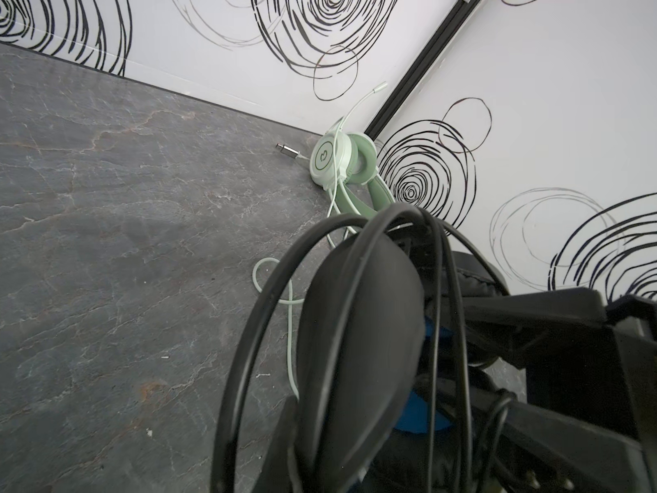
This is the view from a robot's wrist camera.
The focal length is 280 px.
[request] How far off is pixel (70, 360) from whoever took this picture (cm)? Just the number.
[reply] 19.0
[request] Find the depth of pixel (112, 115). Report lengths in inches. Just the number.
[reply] 13.7
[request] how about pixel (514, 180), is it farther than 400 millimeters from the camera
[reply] Yes
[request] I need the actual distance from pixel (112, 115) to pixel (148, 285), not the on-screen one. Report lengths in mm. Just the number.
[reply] 249
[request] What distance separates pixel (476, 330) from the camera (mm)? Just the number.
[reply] 176
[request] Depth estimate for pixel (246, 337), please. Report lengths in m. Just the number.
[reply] 0.084
